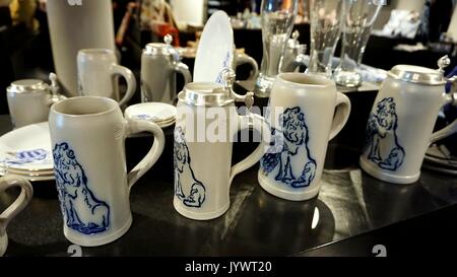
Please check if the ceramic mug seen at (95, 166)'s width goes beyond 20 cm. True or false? false
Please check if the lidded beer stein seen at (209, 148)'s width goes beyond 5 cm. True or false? true
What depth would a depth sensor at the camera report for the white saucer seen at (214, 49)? 81.2 cm
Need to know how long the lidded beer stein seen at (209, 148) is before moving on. 20.9 cm
